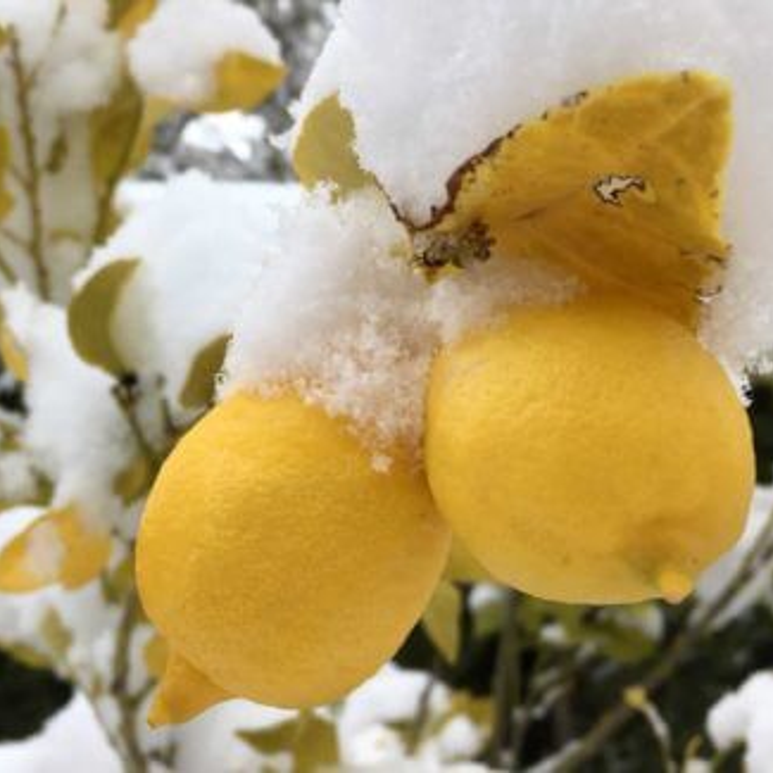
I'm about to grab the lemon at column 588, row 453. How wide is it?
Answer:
6.6 centimetres
